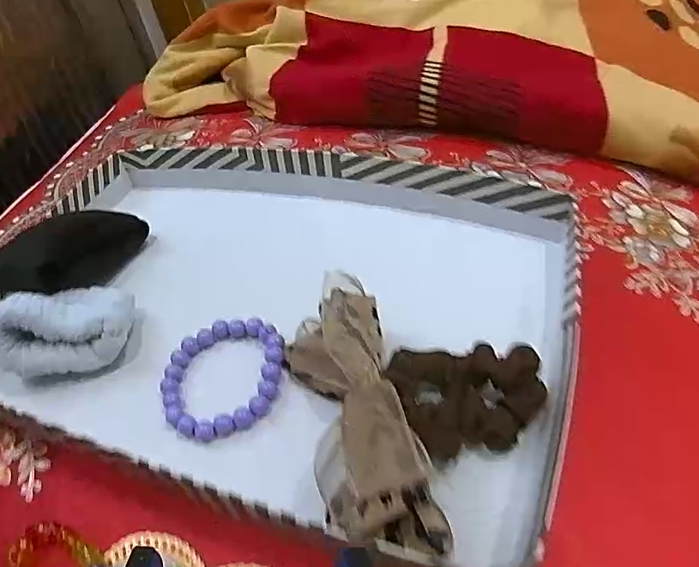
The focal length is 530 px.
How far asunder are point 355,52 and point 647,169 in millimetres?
267

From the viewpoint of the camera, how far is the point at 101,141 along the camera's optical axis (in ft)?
1.645

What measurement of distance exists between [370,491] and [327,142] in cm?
32.2

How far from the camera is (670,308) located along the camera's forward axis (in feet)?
0.910

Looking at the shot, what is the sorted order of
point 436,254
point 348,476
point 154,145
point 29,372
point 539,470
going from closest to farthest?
1. point 348,476
2. point 539,470
3. point 29,372
4. point 436,254
5. point 154,145

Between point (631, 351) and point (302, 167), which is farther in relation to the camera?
point (302, 167)

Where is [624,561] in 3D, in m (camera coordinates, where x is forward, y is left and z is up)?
(0.176, -0.120, -0.102)

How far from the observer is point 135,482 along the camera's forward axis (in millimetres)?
214

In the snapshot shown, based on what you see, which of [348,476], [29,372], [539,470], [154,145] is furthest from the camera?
[154,145]

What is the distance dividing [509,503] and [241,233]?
0.230 meters

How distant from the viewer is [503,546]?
0.600 ft

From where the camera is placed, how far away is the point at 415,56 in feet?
1.390

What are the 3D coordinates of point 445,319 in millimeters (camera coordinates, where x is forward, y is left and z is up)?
(272, -50, -17)

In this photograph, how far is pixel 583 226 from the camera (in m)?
0.332

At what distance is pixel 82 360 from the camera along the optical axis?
0.818 feet

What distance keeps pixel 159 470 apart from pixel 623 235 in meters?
0.316

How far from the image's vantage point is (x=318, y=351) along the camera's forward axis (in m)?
0.236

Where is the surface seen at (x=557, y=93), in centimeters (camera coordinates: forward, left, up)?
(37.8, -16.6, 15.7)

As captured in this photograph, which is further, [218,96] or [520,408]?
[218,96]

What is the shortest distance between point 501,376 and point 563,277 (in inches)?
3.48

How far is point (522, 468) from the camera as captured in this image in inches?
8.20

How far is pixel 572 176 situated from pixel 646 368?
0.179 meters

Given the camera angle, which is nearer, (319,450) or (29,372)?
(319,450)
